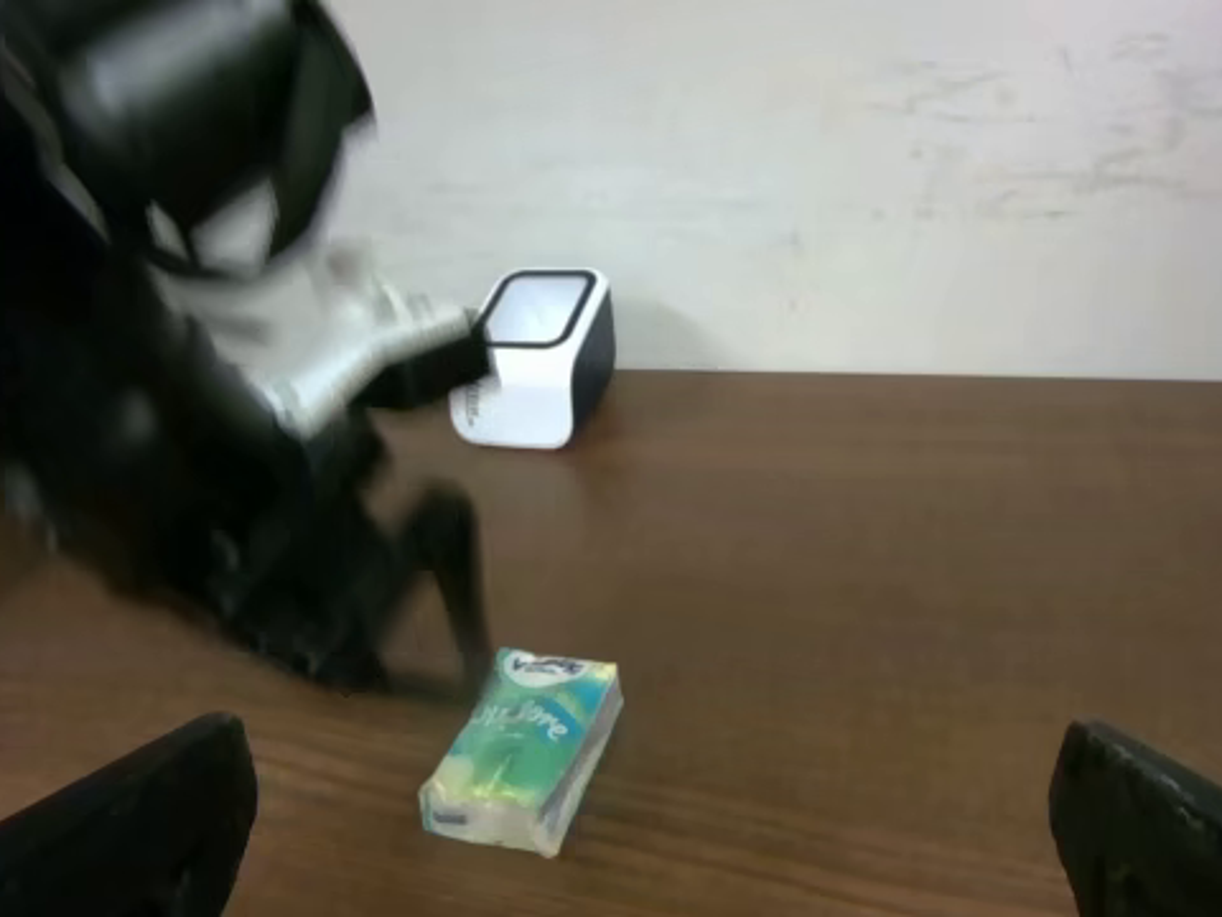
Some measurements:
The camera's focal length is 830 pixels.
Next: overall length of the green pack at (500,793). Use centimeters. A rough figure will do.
7
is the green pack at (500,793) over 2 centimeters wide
yes
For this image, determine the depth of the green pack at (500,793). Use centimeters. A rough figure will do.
28
